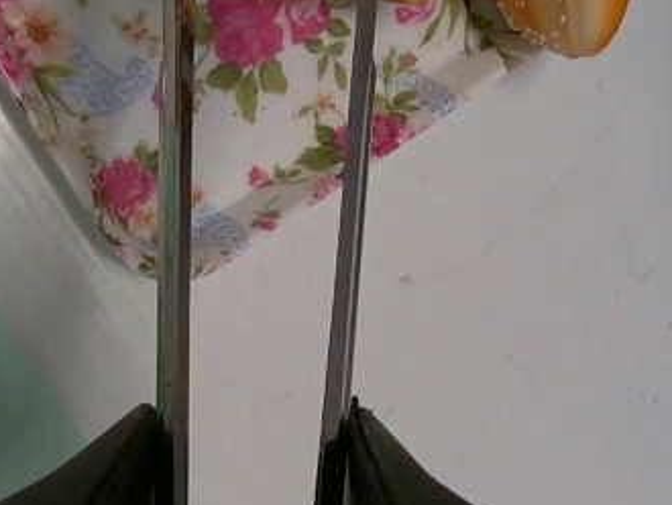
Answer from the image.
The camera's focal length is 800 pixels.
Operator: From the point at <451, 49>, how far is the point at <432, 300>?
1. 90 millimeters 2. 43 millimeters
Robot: 1
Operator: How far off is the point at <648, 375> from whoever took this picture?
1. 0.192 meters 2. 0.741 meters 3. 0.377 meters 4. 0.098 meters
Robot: 3
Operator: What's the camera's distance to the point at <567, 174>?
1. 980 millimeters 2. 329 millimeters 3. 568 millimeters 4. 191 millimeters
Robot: 2
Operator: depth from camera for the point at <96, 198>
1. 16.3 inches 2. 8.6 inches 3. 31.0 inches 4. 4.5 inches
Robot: 2
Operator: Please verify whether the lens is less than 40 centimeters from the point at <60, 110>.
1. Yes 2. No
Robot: 1
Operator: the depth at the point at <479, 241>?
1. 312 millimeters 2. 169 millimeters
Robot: 1
